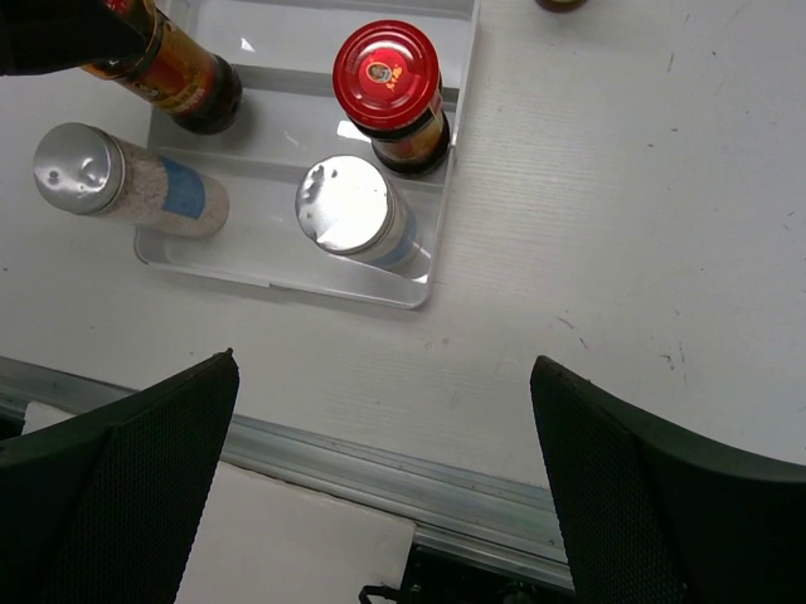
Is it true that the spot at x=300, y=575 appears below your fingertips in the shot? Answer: Yes.
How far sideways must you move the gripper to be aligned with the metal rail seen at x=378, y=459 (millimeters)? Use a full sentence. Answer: Centering the tool tip on the metal rail seen at x=378, y=459 calls for a sideways translation of 17 mm left.
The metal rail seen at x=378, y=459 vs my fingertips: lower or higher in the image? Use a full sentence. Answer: The metal rail seen at x=378, y=459 is lower in the image.
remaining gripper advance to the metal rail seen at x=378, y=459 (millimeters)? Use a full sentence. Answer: The forward offset of the metal rail seen at x=378, y=459 from the gripper's fingertips along the gripper's pointing direction is 95 mm.
